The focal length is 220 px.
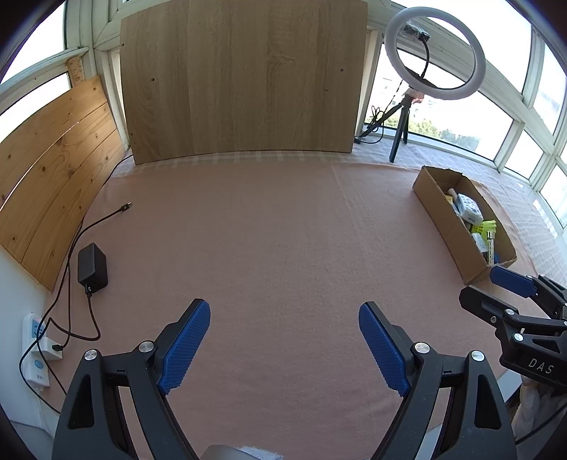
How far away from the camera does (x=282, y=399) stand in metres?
0.19

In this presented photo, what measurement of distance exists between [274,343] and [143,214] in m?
0.32

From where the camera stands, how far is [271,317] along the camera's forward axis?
0.25 meters

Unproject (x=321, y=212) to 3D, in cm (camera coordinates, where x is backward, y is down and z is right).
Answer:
(-36.2, -4.9, 6.1)

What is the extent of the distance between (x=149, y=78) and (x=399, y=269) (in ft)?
2.04

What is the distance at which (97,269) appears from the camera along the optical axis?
23.4cm

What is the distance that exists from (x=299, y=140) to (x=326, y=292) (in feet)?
1.18

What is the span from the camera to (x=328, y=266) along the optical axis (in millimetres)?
299

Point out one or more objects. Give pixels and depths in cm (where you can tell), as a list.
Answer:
- black power adapter [93,264]
- white power strip [35,350]
- tripod [404,113]: 44.3 cm

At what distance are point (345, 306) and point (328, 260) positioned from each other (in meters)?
0.07

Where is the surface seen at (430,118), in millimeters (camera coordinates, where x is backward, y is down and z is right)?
(-569, -448, 528)

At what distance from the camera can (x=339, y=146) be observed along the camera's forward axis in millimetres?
487

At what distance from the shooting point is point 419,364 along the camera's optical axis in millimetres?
60

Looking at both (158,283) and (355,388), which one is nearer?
(355,388)

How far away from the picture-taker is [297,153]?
0.48m

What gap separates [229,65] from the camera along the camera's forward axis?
33.1cm

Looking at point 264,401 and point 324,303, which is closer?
point 264,401

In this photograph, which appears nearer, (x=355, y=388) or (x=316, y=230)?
(x=355, y=388)
